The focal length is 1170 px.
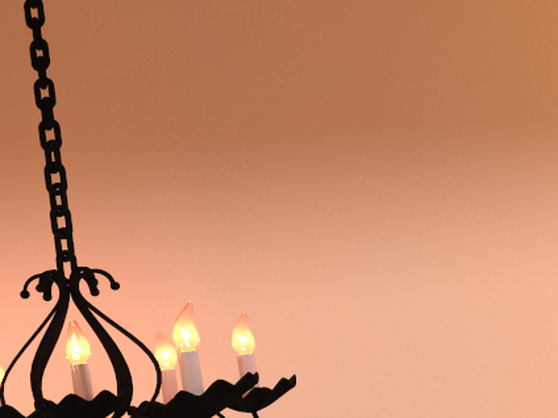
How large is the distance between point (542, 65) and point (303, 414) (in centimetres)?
91

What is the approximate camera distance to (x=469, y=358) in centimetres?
227

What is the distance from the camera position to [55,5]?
2230mm

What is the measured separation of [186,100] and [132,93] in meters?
0.10

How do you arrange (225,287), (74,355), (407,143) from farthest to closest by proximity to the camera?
(407,143)
(225,287)
(74,355)

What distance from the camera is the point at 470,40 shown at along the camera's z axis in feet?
8.05

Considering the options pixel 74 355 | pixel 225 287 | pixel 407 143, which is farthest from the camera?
pixel 407 143

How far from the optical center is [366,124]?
234 centimetres

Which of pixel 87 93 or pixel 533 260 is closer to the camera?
pixel 87 93

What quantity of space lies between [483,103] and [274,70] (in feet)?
1.47

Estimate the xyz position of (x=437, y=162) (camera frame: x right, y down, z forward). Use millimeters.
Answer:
(319, -93, 2358)

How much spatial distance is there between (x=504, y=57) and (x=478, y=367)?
2.17ft

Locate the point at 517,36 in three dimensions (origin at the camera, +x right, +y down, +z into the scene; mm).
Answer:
(504, -365, 2485)

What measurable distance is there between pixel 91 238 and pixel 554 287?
93 cm

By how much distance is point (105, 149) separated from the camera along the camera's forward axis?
2.18 meters

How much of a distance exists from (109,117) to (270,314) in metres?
0.48

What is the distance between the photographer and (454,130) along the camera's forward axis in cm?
239

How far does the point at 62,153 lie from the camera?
2.16 meters

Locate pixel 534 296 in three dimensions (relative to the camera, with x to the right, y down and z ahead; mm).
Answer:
(513, 176, 2342)

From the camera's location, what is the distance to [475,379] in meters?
2.27

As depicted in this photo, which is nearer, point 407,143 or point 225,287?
point 225,287

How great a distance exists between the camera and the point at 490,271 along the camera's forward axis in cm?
233

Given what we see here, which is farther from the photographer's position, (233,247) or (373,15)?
(373,15)
